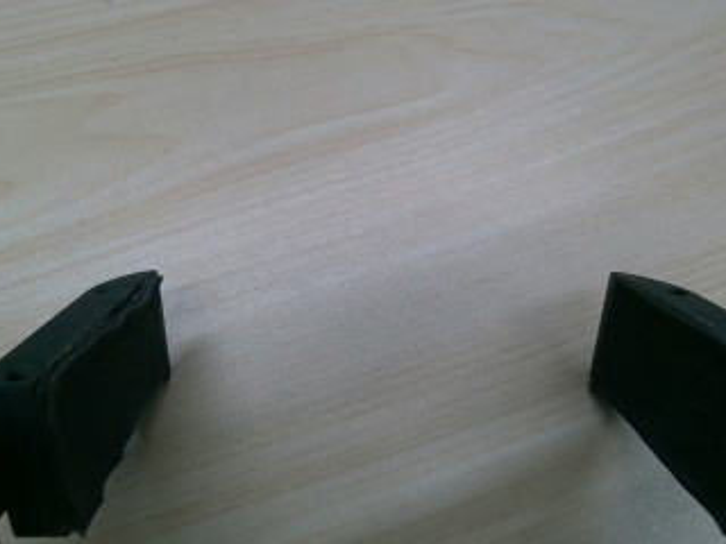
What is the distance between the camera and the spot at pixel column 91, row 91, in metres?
0.133

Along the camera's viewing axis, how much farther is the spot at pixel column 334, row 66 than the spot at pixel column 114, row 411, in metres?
0.072

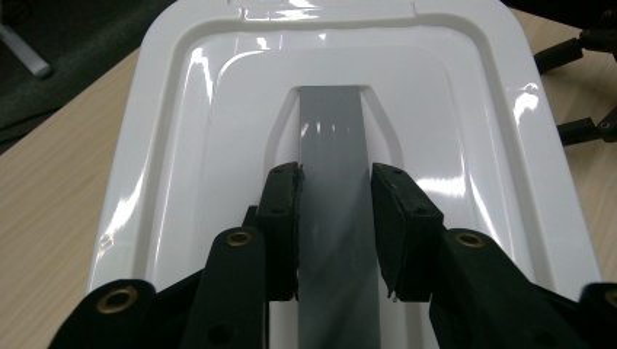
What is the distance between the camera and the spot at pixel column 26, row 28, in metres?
1.523

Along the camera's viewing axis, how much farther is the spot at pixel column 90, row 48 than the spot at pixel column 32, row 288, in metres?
1.143

